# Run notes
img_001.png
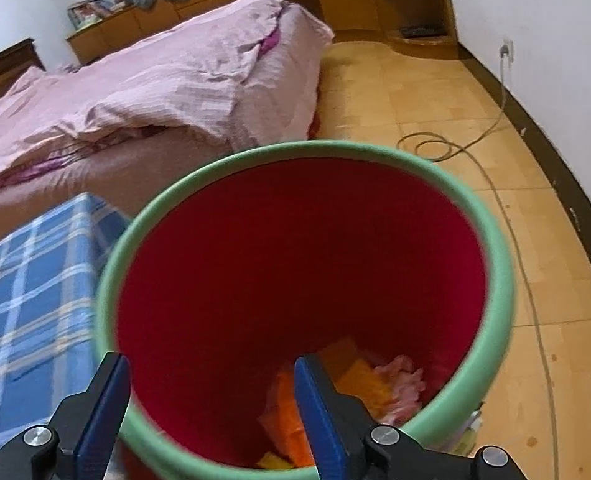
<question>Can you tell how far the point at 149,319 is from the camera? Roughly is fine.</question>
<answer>The distance between the lens and the point at 149,319 is 0.25 m.</answer>
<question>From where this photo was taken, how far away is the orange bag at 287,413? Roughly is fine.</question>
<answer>From the lens, the orange bag at 287,413 is about 0.32 m away.</answer>
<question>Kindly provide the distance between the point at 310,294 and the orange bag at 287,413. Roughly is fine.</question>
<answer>The 3D distance between the point at 310,294 and the orange bag at 287,413 comes to 0.11 m.</answer>
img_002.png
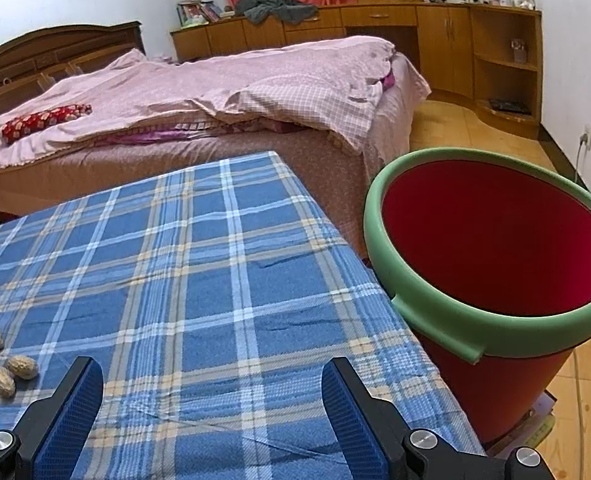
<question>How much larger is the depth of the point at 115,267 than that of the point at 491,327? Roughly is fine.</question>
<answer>From the viewpoint, the point at 115,267 is farther than the point at 491,327 by approximately 0.11 m.</answer>
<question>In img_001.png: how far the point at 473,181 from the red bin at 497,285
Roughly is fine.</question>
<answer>The segment joining the point at 473,181 and the red bin at 497,285 has a length of 1.12 m.</answer>
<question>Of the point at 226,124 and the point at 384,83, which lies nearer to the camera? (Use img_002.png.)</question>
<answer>Of the point at 226,124 and the point at 384,83, the lower depth value goes to the point at 226,124.</answer>
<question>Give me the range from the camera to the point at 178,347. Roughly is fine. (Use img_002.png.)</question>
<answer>The camera is separated from the point at 178,347 by 0.23 m.</answer>
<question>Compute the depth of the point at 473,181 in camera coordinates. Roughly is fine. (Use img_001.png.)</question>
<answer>The distance from the camera to the point at 473,181 comes out to 1.15 m.</answer>
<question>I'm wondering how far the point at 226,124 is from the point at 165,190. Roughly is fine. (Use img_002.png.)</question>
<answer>Measured in 3D, the distance from the point at 165,190 to the point at 226,124 is 0.55 m.</answer>
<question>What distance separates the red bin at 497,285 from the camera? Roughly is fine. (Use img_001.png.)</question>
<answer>From where the picture was taken, the red bin at 497,285 is about 0.16 m away.</answer>
